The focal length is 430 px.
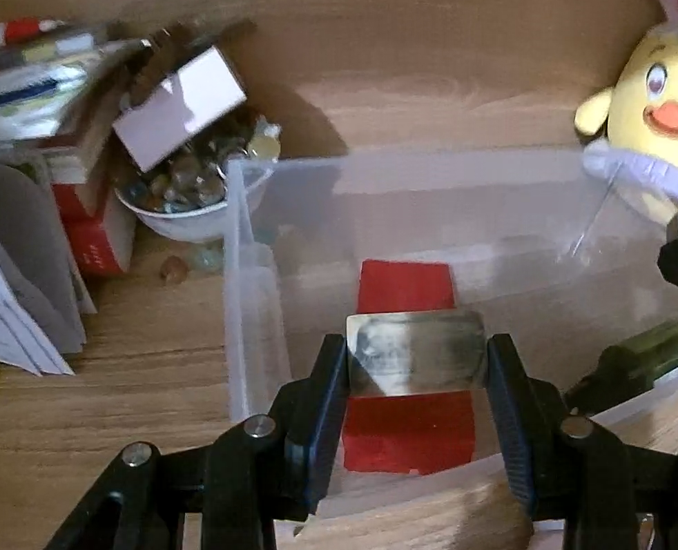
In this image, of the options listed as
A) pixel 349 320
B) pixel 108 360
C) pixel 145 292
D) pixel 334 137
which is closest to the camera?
pixel 349 320

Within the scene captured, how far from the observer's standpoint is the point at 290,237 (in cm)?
24.3

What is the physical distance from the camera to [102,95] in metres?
0.192

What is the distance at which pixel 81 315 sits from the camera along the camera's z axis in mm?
233

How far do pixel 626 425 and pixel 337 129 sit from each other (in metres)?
0.288

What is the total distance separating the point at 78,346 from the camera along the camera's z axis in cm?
21.3

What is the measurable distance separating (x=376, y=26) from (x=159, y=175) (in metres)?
0.174

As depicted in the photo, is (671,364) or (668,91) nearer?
(671,364)

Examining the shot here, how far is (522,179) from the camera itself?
0.238 metres

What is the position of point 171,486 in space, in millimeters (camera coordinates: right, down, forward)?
(-35, 42, 73)

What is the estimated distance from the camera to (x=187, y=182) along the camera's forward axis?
0.721 ft

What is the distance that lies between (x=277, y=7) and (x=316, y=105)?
3.26 inches

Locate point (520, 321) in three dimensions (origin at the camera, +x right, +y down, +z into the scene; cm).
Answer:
(10.8, 2.9, 23.9)

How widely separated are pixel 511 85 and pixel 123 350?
0.348 m

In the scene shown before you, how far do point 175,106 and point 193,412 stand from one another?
0.514 feet

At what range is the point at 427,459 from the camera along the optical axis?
165 mm

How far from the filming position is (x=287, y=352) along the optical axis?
0.222 m

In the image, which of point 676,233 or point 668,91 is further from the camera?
point 668,91

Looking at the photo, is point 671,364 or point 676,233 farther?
point 671,364

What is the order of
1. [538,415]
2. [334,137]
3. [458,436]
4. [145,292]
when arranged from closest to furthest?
1. [538,415]
2. [458,436]
3. [145,292]
4. [334,137]

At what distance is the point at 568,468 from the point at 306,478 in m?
0.049

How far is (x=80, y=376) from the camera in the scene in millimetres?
208

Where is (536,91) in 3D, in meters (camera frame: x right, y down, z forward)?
(0.169, -0.161, 0.317)
